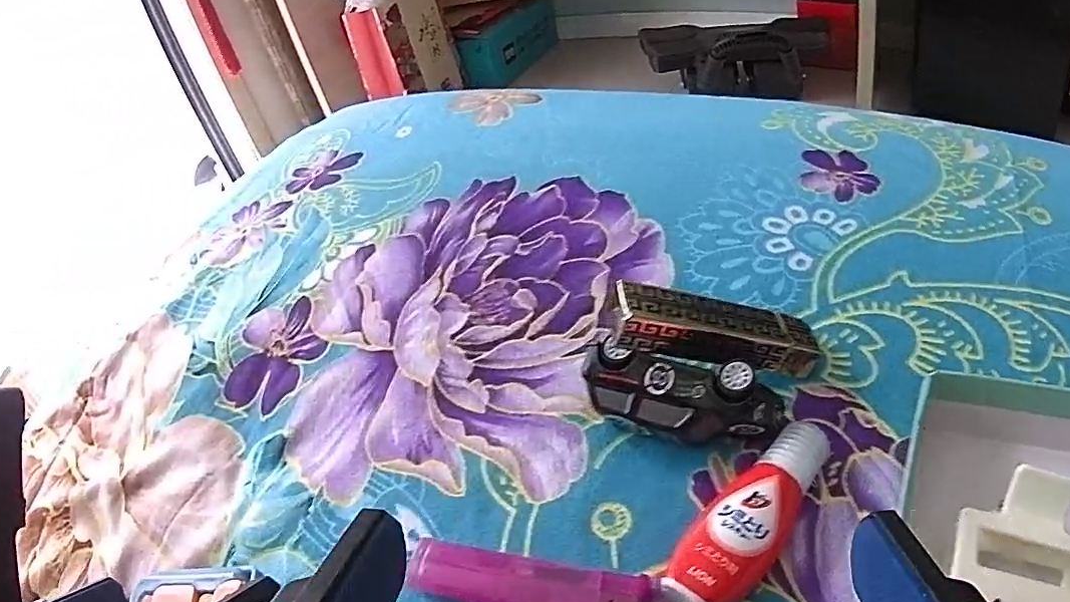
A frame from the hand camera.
Query: If a vertical line swept across the image from right to left, which would it hit last: the pink lighter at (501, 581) or the black toy car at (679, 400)?
Result: the pink lighter
Query: Moving the center of a region of interest from the black toy car over to the pink lighter, is the horizontal move to the left or right?
Result: left
Query: If the red bottle at (735, 540) must end up exactly halfway across the photo, which way does it travel, right or left?
Result: left
Query: After a quarter turn clockwise of the image, which of the black toy car or the pink lighter lies closer to the right edge?
Result: the black toy car
Query: If you had to point to where the red bottle at (735, 540) is, would you point right or left of centre?
Result: right
